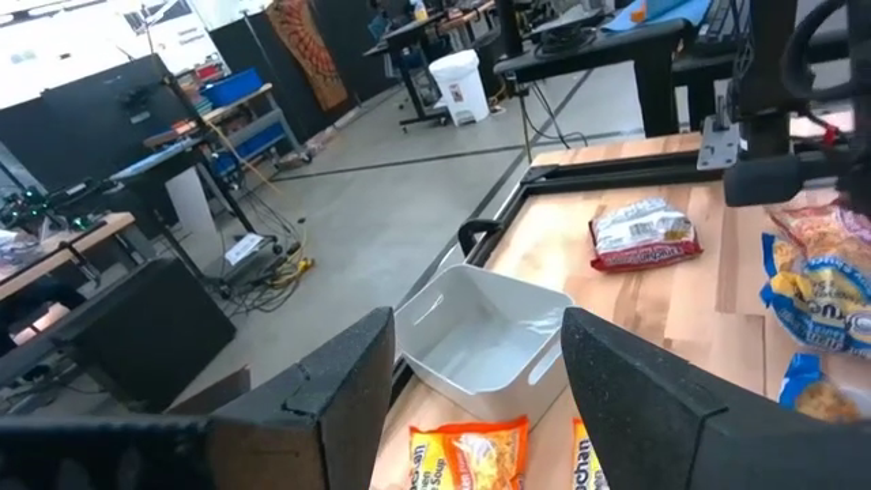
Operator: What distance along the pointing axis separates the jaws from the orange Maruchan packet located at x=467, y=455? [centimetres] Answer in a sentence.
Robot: Only counting the approach direction, the orange Maruchan packet located at x=467, y=455 is forward of the fingertip plane by 21.7 cm.
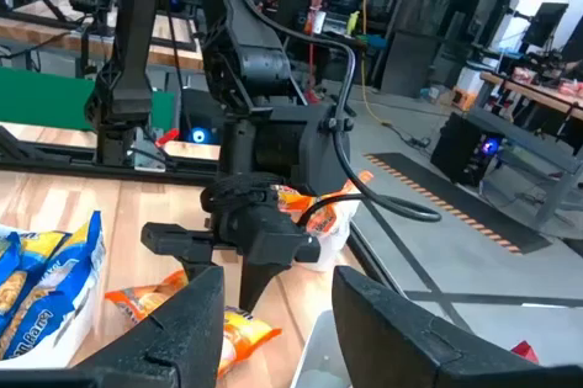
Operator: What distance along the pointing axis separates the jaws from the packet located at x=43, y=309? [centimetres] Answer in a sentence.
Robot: Only counting the approach direction, the packet located at x=43, y=309 is forward of the fingertip plane by 13.9 cm.
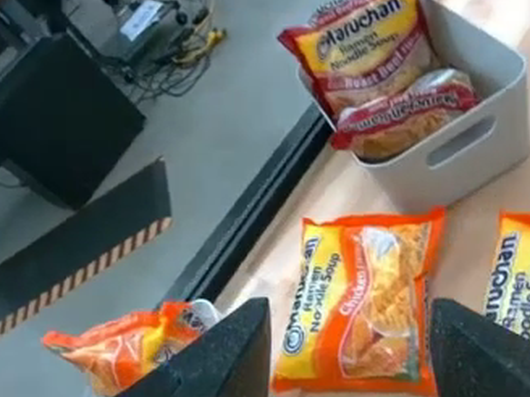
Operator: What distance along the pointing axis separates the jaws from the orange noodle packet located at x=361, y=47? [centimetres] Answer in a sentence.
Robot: Only counting the approach direction, the orange noodle packet located at x=361, y=47 is forward of the fingertip plane by 40.6 cm.
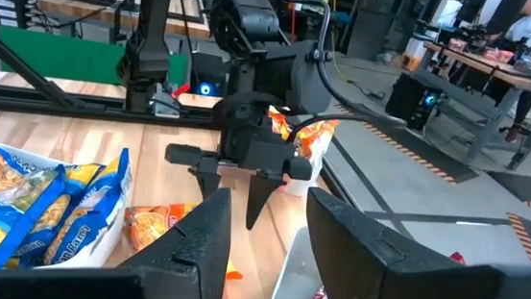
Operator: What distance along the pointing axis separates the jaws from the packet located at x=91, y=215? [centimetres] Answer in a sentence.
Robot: Only counting the approach direction, the packet located at x=91, y=215 is forward of the fingertip plane by 14.1 cm.
